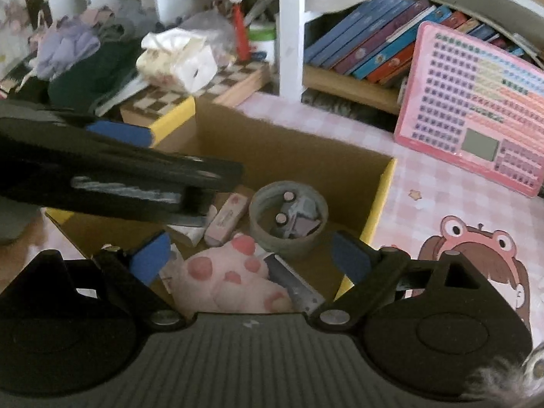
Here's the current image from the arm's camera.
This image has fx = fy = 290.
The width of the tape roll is 0.082 metres.
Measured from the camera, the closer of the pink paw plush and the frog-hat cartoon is the pink paw plush.
